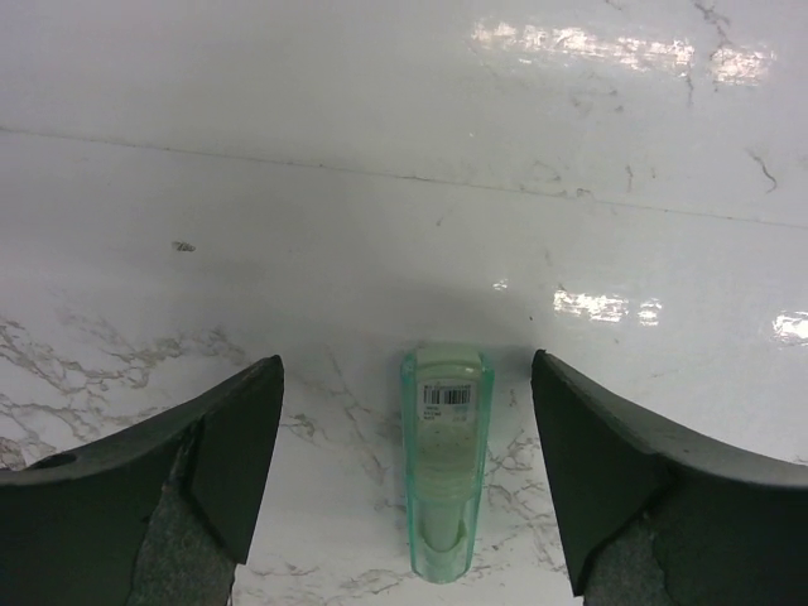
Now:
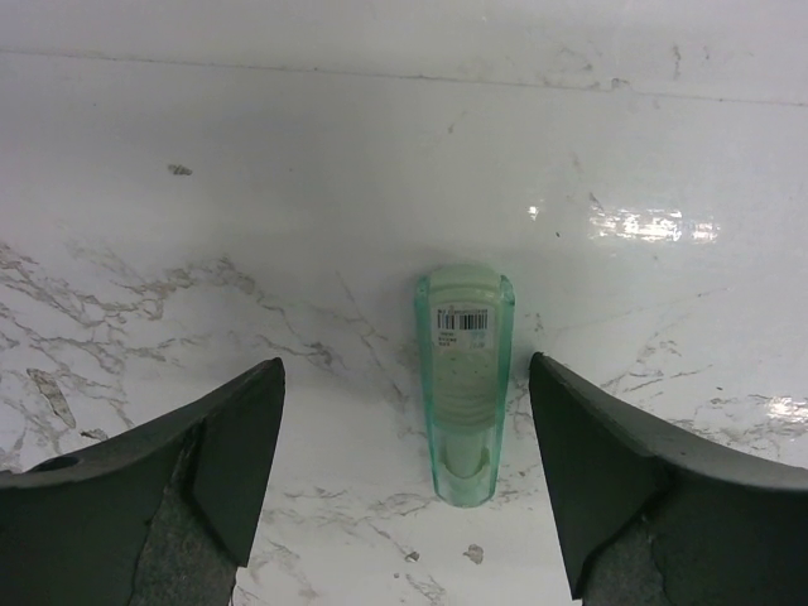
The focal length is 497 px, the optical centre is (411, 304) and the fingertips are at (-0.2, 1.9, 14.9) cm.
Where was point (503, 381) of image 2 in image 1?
[481, 454]
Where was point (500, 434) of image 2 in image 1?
[477, 507]
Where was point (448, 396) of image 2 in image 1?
[430, 468]
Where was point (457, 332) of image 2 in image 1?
[442, 407]
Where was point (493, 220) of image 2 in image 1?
[473, 304]
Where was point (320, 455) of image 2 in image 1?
[294, 528]
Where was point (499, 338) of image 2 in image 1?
[479, 412]
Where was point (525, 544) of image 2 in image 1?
out of view
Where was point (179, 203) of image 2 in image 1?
[179, 277]
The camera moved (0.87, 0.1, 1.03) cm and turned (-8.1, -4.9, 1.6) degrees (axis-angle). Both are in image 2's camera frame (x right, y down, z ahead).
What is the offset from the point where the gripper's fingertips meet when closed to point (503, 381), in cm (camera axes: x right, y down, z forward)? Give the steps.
In image 1: (481, 454)
Lens distortion: small
Corrected for the turn = (481, 454) rotated by (8.1, 4.9, -1.6) degrees = (525, 379)
Disparity in x = 525 − 503 = 22 px
Pixels from centre = 525 − 411 = 114 px
Depth = (focal length × move right − pixels from centre × move ahead) / disparity = (497 × 0.87 − 114 × 1.03) / 22 = (432.39 − 117.42) / 22 = 314.97 / 22 = 14.3 cm
Right of the camera = (x − centre x) × depth / focal length = (503 − 411) × 14.3 / 497 = 2.6 cm
Down from the camera = (y − centre y) × depth / focal length = (381 − 304) × 14.3 / 497 = 2.2 cm
From the fingertips = (right, down, depth) − fingertips = (2.6, 2.2, 14.3) − (-0.2, 1.9, 14.9) = (2.8, 0.3, -0.6) cm
Between the fingers? maybe
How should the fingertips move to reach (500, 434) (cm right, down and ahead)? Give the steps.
In image 1: (477, 507)
Lens distortion: small
Corrected for the turn = (477, 507) rotated by (8.1, 4.9, -1.6) degrees = (521, 429)
Disparity in x = 521 − 500 = 21 px
Pixels from centre = 521 − 411 = 110 px
Depth = (focal length × move right − pixels from centre × move ahead) / disparity = (497 × 0.87 − 110 × 1.03) / 21 = (432.39 − 113.3) / 21 = 319.09 / 21 = 15.2 cm
Right of the camera = (x − centre x) × depth / focal length = (500 − 411) × 15.2 / 497 = 2.7 cm
Down from the camera = (y − centre y) × depth / focal length = (434 − 304) × 15.2 / 497 = 4.0 cm
From the fingertips = (right, down, depth) − fingertips = (2.7, 4.0, 15.2) − (-0.2, 1.9, 14.9) = (2.9, 2.1, 0.3) cm
Between the fingers? maybe
